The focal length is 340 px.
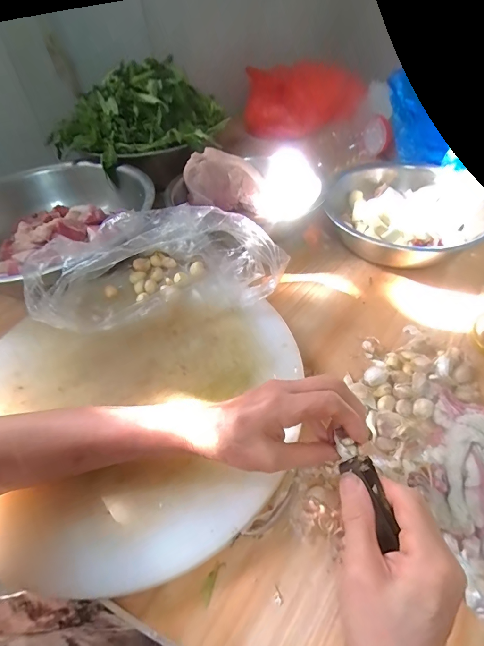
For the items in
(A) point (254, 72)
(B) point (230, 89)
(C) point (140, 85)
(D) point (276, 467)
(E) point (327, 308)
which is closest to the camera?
(D) point (276, 467)

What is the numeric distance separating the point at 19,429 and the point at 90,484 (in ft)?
0.289

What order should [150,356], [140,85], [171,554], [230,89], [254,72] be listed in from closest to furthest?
[171,554]
[150,356]
[140,85]
[254,72]
[230,89]

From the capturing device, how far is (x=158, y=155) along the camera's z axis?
2.187 ft

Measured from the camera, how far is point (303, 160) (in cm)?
76.9

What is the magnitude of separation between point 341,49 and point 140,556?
42.85 inches

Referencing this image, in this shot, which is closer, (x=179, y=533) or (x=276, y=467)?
(x=276, y=467)

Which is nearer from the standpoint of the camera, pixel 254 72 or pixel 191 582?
pixel 191 582

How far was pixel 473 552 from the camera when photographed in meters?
0.292

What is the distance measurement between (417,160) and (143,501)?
724 mm

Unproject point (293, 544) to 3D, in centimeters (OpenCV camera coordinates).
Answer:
(4.9, 21.1, 32.4)

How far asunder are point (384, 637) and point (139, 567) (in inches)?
8.18

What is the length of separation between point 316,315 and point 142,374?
26.1cm

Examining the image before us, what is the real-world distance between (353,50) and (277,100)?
219mm

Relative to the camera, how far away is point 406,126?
0.626 metres

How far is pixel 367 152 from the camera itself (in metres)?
0.766

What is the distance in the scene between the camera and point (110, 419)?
1.015 feet

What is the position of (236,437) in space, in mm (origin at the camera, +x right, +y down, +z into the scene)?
(-4, 93, 274)

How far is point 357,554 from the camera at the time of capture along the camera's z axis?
0.221 metres

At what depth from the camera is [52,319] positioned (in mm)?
422

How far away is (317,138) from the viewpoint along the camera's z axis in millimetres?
765

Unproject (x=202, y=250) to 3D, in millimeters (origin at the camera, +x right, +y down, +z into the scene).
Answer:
(-59, -107, 506)

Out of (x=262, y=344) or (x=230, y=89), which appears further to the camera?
(x=230, y=89)
